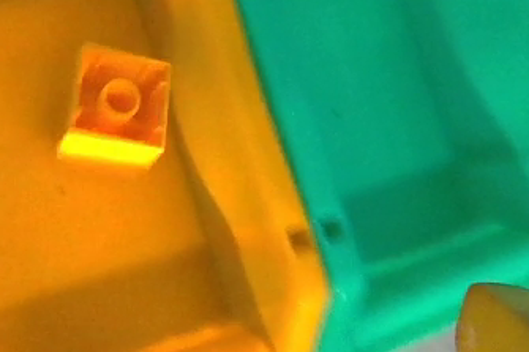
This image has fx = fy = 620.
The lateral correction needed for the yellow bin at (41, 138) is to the left.
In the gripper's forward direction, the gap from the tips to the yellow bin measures 5.3 in.
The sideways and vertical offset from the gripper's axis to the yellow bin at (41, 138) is 2.3 in left and 2.0 in down.
